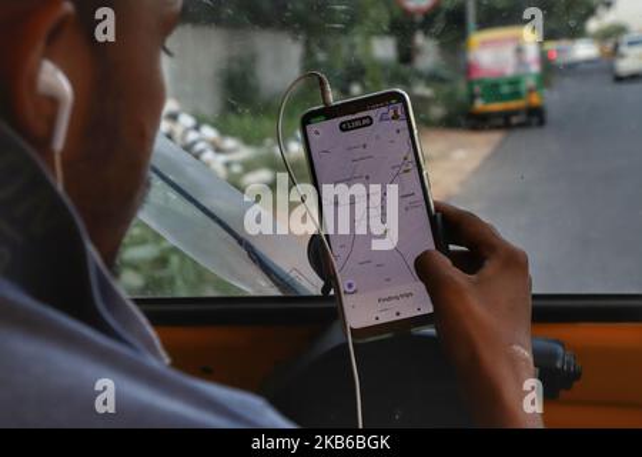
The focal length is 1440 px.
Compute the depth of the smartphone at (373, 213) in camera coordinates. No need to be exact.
0.90 m
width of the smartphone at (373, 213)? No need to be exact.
0.07 m
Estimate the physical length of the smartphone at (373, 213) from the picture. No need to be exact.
0.15 m
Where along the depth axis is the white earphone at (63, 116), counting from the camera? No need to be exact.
0.73 m
